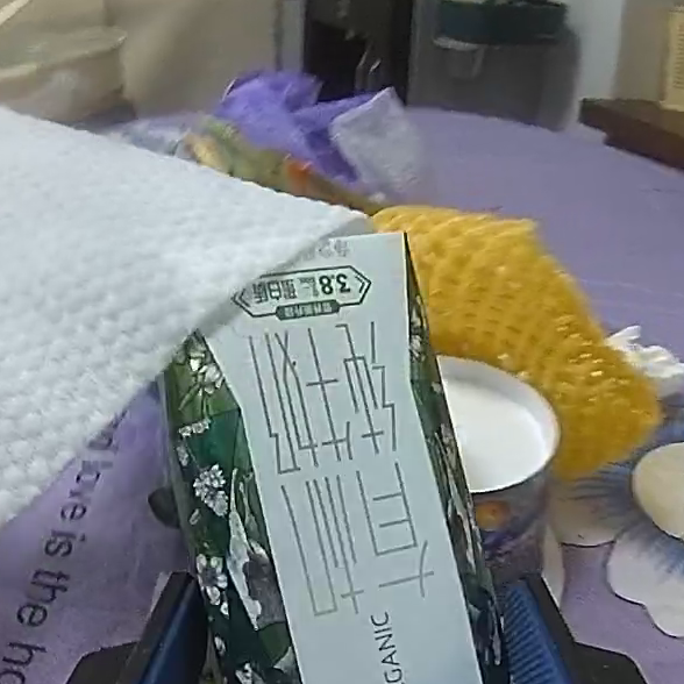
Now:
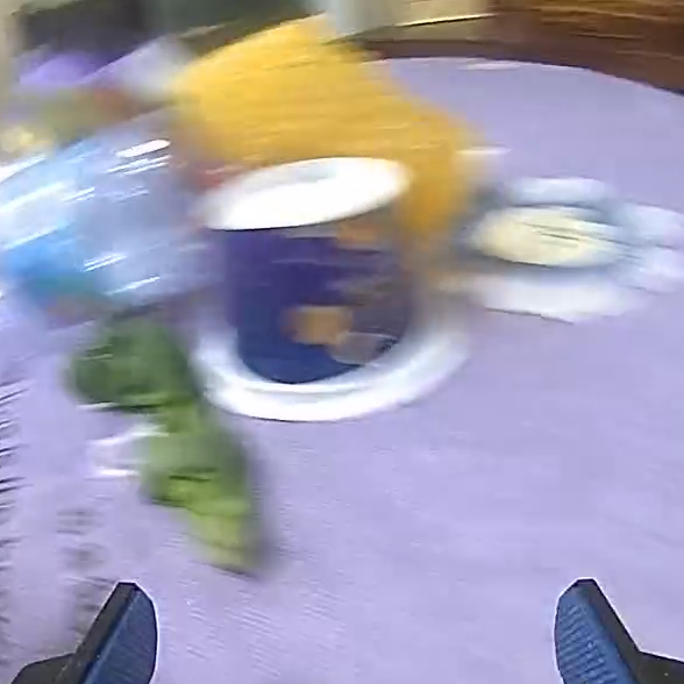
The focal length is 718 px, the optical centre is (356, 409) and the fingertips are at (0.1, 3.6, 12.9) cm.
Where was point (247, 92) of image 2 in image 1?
[450, 262]
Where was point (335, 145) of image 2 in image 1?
[515, 364]
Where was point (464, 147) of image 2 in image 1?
[646, 409]
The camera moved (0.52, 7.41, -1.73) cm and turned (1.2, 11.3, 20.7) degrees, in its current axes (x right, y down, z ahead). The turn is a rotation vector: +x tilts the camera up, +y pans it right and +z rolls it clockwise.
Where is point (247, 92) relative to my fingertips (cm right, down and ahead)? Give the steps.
In image 1: (450, 262)
Lens distortion: too large to triangulate
Estimated depth ≈ 22.3 cm
Right of the camera ≈ -3.7 cm
Down from the camera ≈ -10.7 cm
From the fingertips = (right, down, depth) − fingertips = (-3.7, -10.7, 22.3) − (0.1, 3.6, 12.9) = (-3.8, -14.3, 9.4) cm
Between the fingers? no
